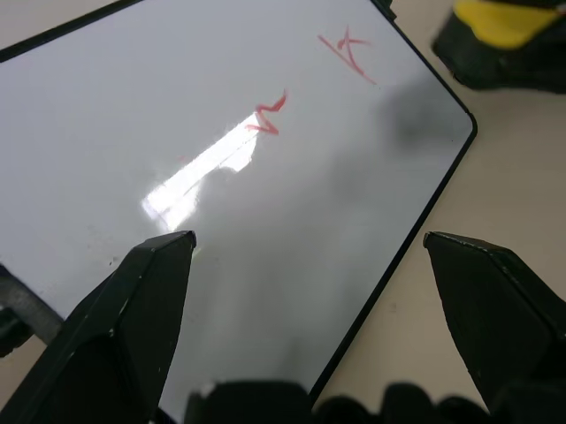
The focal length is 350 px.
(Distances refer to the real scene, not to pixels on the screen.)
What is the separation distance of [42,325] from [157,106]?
3.83 inches

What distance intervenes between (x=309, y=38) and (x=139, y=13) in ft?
0.304

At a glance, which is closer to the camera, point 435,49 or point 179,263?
point 179,263

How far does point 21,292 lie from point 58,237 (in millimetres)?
21

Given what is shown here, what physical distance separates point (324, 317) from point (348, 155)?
0.292 ft

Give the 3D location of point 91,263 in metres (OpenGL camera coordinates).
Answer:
(-0.070, -0.018, -0.126)

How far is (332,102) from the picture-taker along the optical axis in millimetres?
198

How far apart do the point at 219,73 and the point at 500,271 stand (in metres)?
0.152

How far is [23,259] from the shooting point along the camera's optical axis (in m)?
0.118

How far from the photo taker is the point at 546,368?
60mm

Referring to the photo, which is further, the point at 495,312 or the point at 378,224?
the point at 378,224

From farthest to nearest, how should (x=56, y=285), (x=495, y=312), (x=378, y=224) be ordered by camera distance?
(x=378, y=224), (x=56, y=285), (x=495, y=312)

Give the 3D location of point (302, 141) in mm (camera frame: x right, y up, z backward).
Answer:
(10, 38, -184)

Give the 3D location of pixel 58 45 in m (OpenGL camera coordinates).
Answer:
(-0.093, 0.070, -0.144)

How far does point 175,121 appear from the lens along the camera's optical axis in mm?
156

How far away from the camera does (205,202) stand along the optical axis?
152 mm

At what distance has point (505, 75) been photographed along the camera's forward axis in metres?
0.124

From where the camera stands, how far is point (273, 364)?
146 mm

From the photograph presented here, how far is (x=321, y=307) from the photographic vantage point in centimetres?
16.5

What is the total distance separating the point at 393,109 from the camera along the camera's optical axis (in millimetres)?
217

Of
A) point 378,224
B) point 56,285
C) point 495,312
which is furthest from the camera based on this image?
point 378,224

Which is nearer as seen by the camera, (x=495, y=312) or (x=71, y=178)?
(x=495, y=312)

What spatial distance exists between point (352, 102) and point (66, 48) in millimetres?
145
